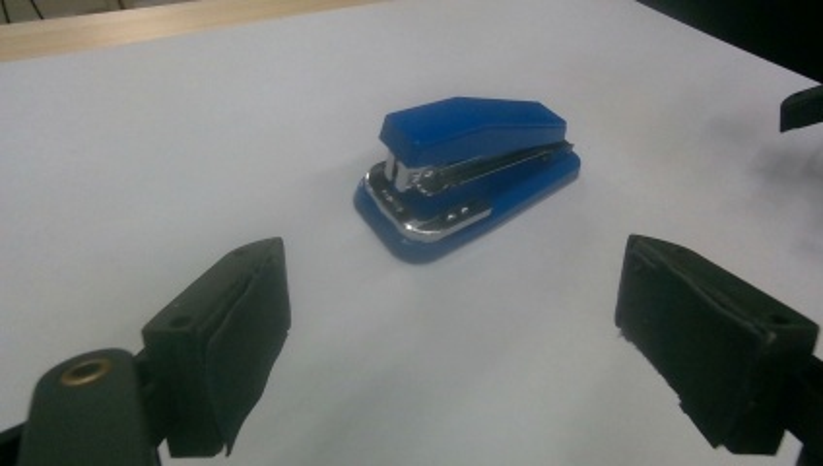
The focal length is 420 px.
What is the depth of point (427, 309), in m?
0.183
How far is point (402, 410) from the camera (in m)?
0.153
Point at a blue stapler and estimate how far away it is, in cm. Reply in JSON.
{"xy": [482, 156], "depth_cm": 20.3}
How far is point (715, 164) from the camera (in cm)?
29.0
